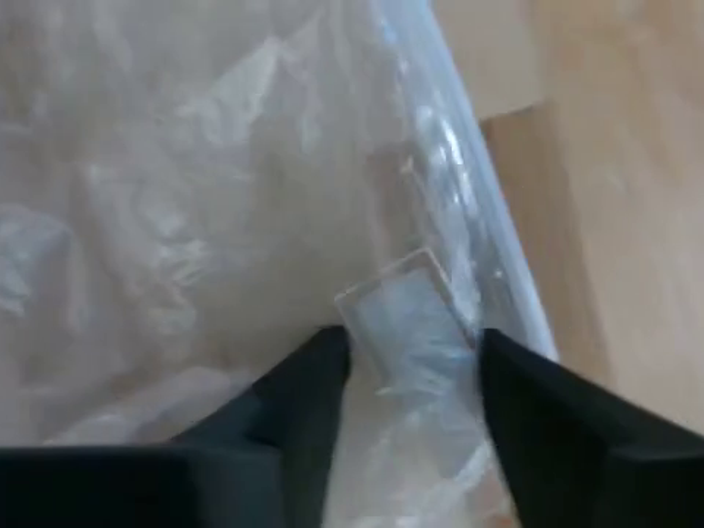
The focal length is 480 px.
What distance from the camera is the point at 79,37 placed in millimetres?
92

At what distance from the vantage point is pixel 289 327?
0.324 feet

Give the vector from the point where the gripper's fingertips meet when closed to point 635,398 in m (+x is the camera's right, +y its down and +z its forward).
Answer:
(0.053, 0.013, 0.000)

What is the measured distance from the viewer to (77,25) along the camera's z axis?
0.306ft

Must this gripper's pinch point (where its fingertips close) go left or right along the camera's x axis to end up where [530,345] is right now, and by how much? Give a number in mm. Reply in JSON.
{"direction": "right", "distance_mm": 25}

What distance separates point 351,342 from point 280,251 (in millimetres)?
24

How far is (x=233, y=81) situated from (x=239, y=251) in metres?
0.033

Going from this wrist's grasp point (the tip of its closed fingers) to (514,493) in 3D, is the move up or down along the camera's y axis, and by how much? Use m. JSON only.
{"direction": "down", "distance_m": 0.022}

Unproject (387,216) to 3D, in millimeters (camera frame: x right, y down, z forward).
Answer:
(7, -10, 96)

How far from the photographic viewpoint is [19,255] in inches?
3.74

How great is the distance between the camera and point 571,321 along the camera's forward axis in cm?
10.6

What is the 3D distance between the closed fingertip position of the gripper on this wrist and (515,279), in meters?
0.027

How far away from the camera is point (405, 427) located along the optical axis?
102mm

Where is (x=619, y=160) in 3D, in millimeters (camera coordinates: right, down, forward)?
(59, -23, 102)

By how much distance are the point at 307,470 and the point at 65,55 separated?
0.089 metres

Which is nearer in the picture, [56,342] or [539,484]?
[539,484]

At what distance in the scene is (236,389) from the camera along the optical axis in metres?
0.100

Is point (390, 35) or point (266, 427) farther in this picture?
point (390, 35)

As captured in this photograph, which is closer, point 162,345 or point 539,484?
point 539,484

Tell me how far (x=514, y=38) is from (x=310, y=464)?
0.298 ft

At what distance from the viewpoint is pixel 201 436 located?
6.1 cm

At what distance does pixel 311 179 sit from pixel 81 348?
5.8cm

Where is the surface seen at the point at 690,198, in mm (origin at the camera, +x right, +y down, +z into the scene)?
(76, -15, 104)

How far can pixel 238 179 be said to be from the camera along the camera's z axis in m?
0.095

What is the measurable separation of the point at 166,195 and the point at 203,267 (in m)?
0.016
